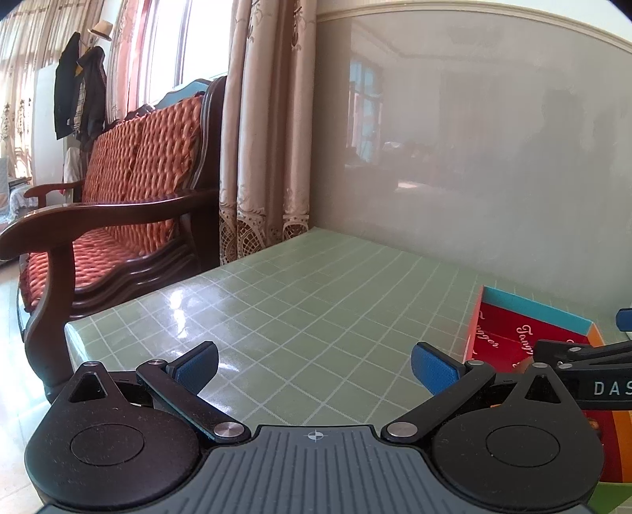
Find the distance between the spot at <277, 95> and the camera. No need to be exact. 554 mm
Is the spot at <444, 435> less than 30 mm away from where the picture was taken? Answer yes or no. No
How much distance lies between the spot at <277, 95> and the spot at <79, 317>, point to point? No need to be exact. 646 mm
Distance of the spot at <435, 359> from the lens? No need to be exact. 111 mm
What is the distance between the camera and the spot at <497, 244>? No need to be exact. 474 mm
quick check: the spot at <227, 382> or the spot at <144, 251> closer to cam? The spot at <227, 382>
Does the spot at <79, 317> lie beyond 330 mm of the camera? Answer yes or no. Yes
